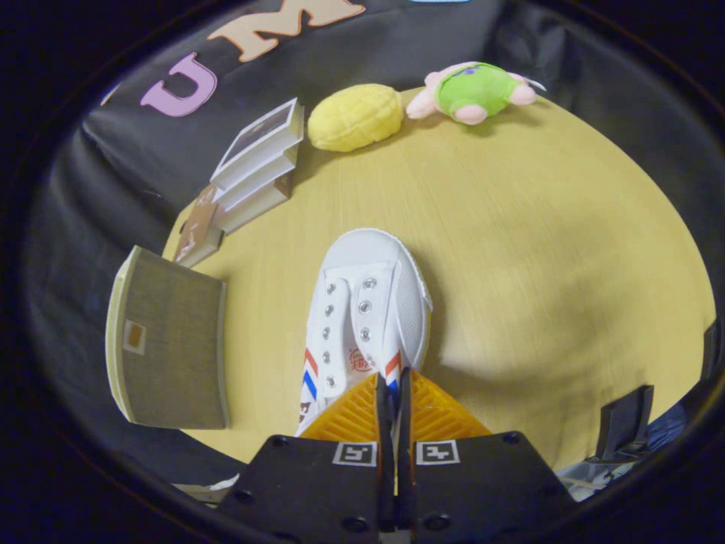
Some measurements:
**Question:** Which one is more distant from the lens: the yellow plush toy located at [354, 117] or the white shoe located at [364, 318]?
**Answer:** The yellow plush toy.

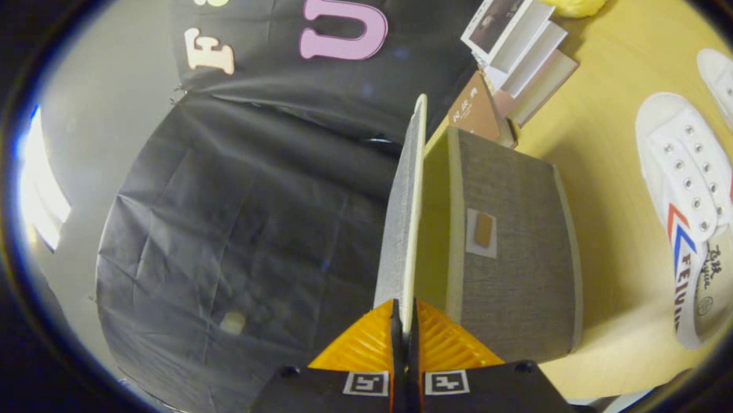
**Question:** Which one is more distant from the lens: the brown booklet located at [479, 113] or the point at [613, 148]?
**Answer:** The brown booklet located at [479, 113].

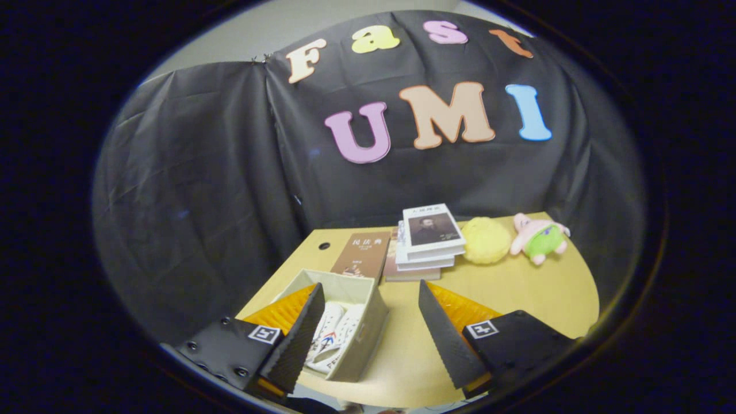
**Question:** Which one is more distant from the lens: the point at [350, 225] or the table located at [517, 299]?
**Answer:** The point at [350, 225].

